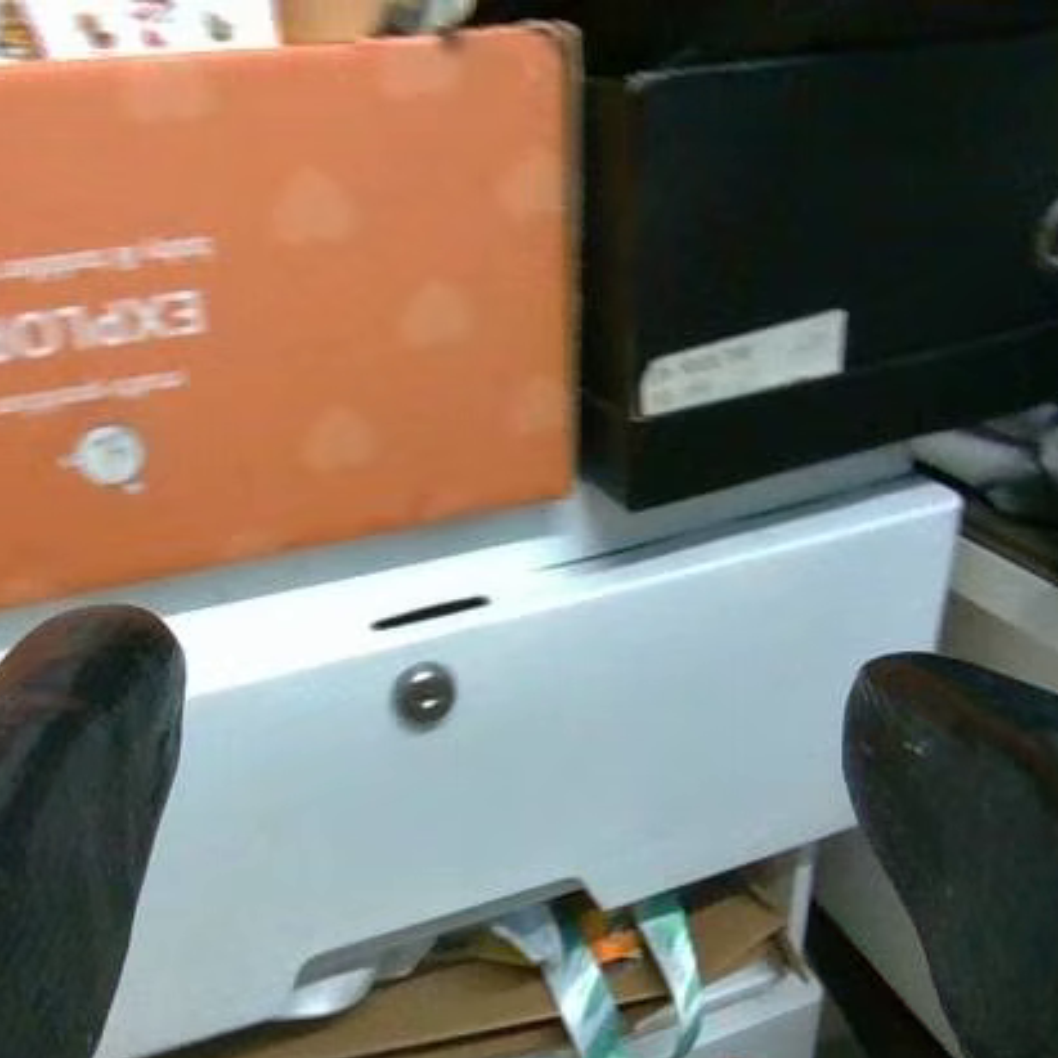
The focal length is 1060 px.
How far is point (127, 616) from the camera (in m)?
0.09
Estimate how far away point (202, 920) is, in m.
0.35
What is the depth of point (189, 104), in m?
0.24
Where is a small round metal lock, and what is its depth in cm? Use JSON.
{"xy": [426, 691], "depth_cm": 32.3}
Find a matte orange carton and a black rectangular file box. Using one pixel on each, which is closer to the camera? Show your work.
Matte orange carton: at (106, 310), depth ≈ 25.5 cm
Black rectangular file box: at (876, 232), depth ≈ 29.9 cm
Depths: 25.5 < 29.9
Closer: matte orange carton
